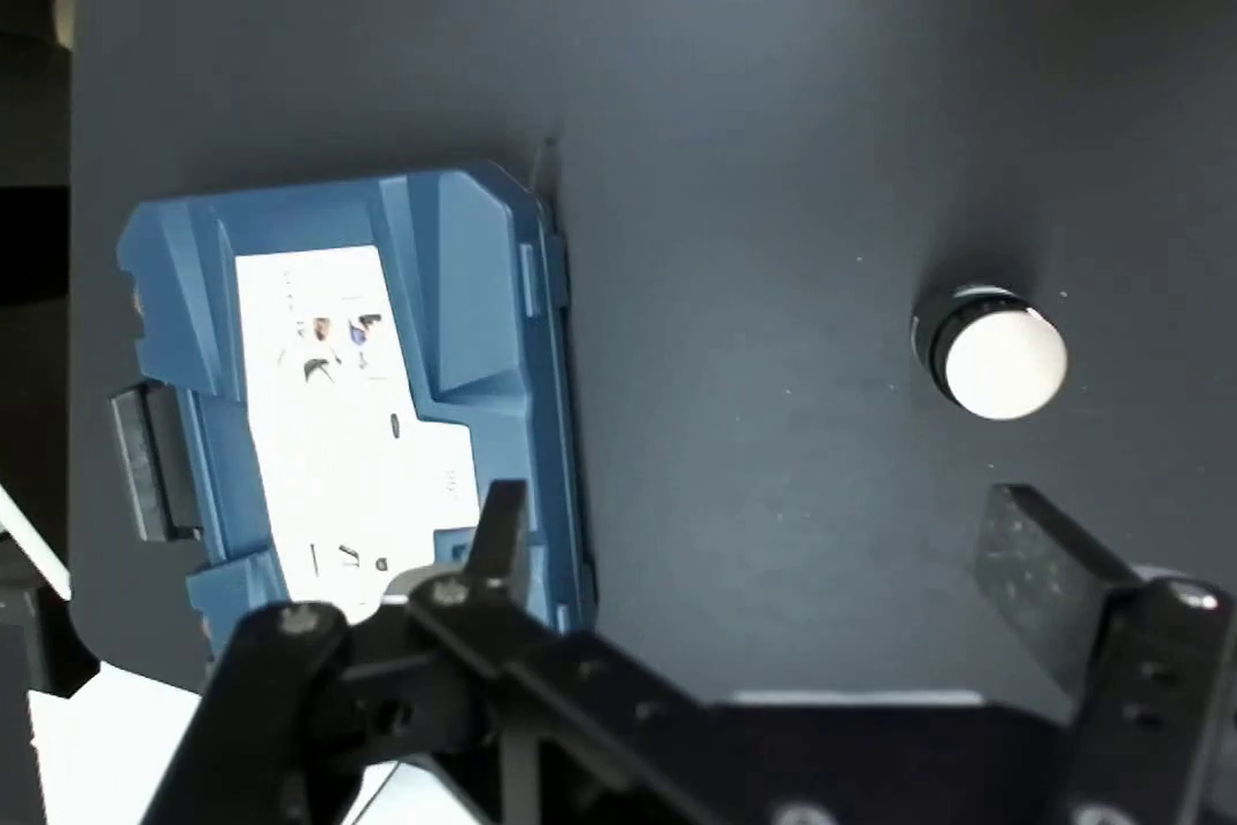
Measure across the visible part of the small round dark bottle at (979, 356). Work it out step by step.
Physical size: about 6.0 cm
Endpoints: (944, 396), (1028, 302)
Size in pixels = sqrt((1028 - 944)^2 + (396 - 302)^2) = 126 px
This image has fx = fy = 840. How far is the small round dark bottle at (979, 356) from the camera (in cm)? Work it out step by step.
Depth = focal length * physical size / size in pixels = 840 * 6.0 / 126 = 40.0 cm
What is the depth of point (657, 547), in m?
0.61
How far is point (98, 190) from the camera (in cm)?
63.5
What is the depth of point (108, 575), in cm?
72.6
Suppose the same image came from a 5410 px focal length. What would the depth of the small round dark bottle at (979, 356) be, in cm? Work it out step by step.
Depth = focal length * physical size / size in pixels = 5410 * 6.0 / 126 = 257.6 cm
